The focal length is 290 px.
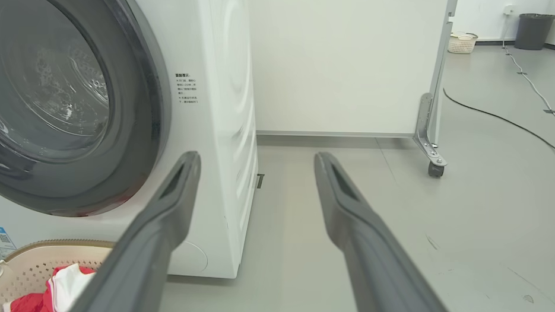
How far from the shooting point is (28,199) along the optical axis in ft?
1.49

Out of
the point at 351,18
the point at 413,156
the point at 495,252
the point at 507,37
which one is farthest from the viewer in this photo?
the point at 507,37

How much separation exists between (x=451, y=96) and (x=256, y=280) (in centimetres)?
147.2

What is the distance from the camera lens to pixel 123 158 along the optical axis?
0.42m

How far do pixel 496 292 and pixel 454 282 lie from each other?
7.1cm

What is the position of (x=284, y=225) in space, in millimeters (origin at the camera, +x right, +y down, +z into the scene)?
(15, 184, 782)

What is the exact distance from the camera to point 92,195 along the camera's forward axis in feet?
1.46

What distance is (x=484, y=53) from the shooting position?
8.107 feet

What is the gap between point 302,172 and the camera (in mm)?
1002

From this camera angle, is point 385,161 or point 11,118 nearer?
point 11,118

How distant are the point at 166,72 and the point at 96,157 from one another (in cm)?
17.9

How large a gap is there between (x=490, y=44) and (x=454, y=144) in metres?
2.28

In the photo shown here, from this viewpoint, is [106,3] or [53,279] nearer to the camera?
[106,3]

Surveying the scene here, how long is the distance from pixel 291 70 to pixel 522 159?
0.80 meters

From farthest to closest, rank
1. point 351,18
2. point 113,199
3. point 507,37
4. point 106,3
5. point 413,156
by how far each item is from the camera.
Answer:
point 507,37, point 413,156, point 351,18, point 113,199, point 106,3

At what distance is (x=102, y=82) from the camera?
41.1 centimetres

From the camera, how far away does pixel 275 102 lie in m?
1.04

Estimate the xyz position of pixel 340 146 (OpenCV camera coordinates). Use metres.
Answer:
(0.239, -0.038, 1.166)

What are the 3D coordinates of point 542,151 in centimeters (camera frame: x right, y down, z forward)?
(88.3, -1.5, 104.5)

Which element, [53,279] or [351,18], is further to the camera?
[351,18]

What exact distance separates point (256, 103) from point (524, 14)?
3032 millimetres

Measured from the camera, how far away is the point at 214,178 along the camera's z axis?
480 mm

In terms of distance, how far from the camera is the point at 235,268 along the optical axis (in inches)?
23.29
